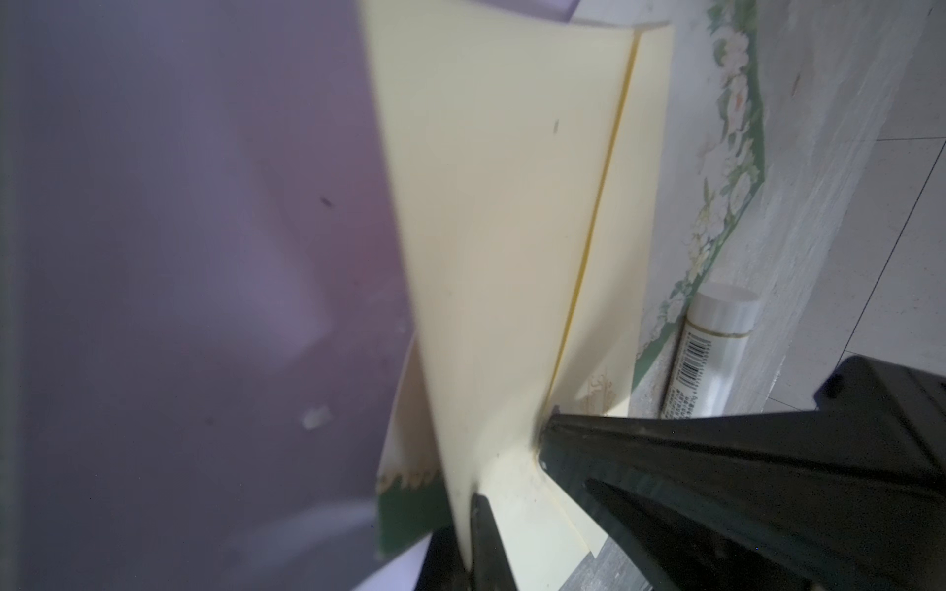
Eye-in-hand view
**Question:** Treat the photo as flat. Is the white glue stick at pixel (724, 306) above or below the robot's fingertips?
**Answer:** Above.

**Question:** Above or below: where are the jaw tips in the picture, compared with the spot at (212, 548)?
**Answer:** Above.

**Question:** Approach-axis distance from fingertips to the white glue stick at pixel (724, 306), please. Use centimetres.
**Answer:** 7.2 cm.

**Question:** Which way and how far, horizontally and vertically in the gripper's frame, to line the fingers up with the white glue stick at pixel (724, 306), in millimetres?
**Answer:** 123 mm to the right, 24 mm up.

